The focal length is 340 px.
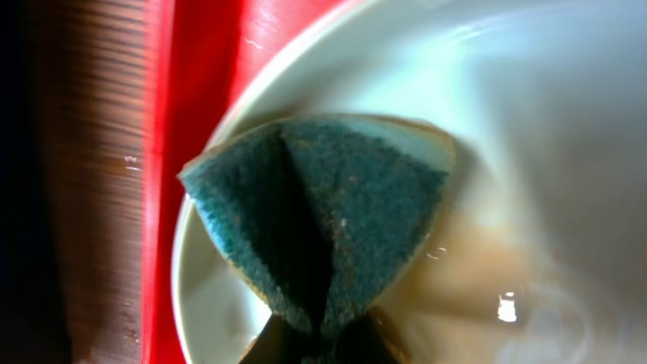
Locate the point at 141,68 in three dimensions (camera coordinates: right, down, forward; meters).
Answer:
(-0.051, -0.031, 0.093)

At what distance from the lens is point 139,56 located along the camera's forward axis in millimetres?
92

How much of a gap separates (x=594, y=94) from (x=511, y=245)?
0.130 feet

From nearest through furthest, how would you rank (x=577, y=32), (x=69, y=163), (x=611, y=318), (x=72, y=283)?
(x=577, y=32) → (x=611, y=318) → (x=69, y=163) → (x=72, y=283)

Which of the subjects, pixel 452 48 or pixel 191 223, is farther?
pixel 191 223

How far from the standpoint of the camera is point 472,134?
78 mm

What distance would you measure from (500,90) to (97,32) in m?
0.105

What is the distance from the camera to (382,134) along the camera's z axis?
7.7 cm

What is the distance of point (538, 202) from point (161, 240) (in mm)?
103

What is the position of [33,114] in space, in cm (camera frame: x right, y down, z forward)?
(-9.2, -2.1, 10.6)

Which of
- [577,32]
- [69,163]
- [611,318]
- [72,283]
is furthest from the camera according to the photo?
[72,283]

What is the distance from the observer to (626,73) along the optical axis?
0.068 meters

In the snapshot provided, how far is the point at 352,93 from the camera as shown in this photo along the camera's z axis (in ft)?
0.262

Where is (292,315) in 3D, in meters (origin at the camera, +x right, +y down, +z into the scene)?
(-0.006, 0.028, 0.070)

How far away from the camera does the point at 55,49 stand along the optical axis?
0.096 metres

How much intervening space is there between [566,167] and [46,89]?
0.478 ft

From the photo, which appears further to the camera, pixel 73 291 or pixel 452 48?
pixel 73 291

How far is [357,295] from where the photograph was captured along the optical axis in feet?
0.236

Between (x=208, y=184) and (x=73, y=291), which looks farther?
(x=73, y=291)

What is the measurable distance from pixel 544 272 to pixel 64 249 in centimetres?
16.1

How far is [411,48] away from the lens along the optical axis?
7.3 centimetres

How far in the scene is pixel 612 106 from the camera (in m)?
0.071

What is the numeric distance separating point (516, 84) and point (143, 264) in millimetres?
129
